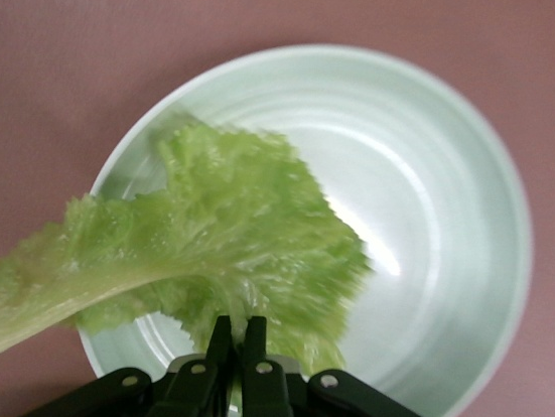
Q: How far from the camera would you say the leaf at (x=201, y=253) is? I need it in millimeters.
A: 152 mm
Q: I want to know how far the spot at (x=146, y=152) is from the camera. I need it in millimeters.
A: 151 mm
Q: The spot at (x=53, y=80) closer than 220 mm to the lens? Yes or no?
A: yes
